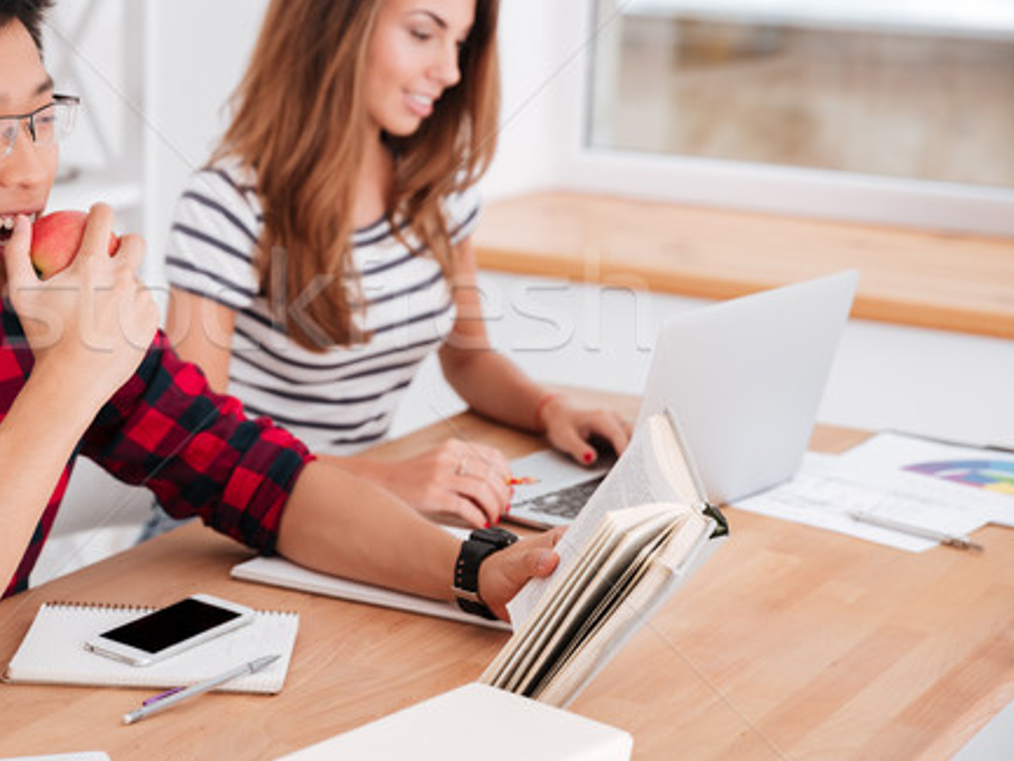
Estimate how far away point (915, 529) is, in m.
1.47
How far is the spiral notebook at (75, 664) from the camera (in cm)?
113.0
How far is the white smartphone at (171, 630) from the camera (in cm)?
116.5
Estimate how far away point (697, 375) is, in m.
1.49
